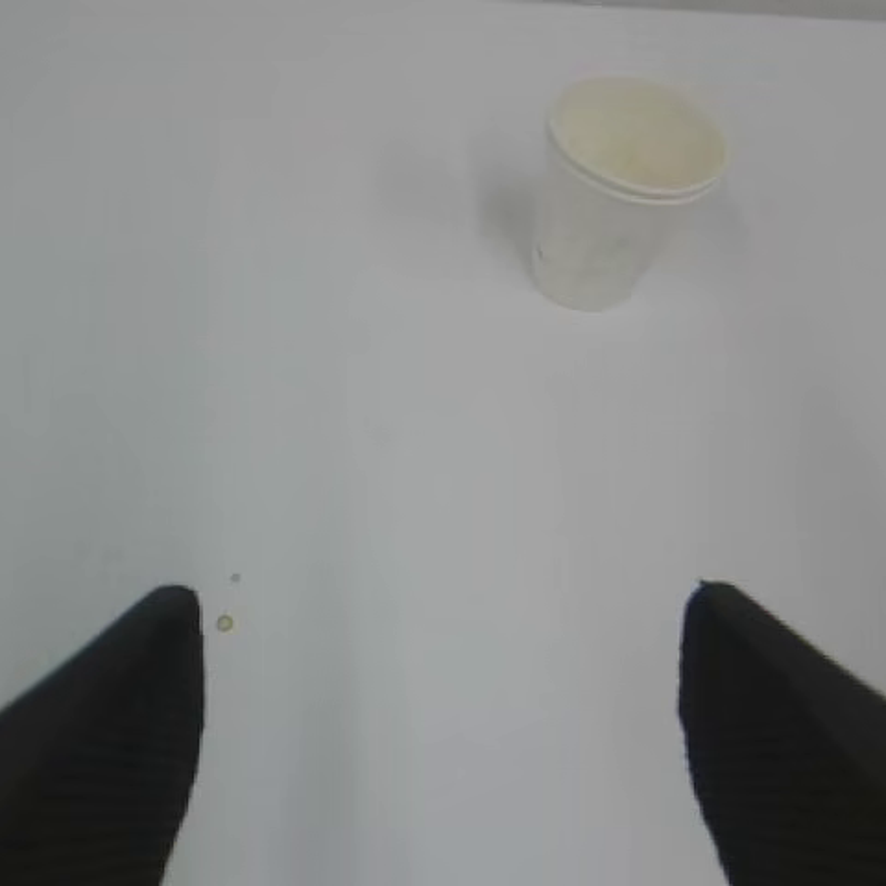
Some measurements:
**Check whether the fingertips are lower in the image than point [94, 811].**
No.

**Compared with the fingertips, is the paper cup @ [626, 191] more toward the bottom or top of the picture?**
Top.

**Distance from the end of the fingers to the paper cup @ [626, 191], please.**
280 millimetres.

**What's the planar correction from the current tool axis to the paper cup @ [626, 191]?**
Right by 76 millimetres, up by 25 millimetres.

